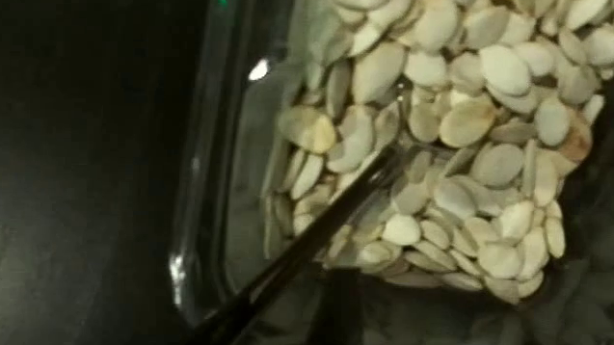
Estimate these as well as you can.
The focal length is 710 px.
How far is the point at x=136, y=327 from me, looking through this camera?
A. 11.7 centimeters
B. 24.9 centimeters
B. 24.9 centimeters
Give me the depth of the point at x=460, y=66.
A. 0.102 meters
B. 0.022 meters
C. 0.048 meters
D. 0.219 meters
D. 0.219 meters
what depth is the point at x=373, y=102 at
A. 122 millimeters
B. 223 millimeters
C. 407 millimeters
B. 223 millimeters
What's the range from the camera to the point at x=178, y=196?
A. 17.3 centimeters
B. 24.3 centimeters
B. 24.3 centimeters
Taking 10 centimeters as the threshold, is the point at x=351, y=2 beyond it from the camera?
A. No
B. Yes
B. Yes
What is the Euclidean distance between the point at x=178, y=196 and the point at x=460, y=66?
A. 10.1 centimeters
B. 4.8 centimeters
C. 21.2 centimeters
A. 10.1 centimeters
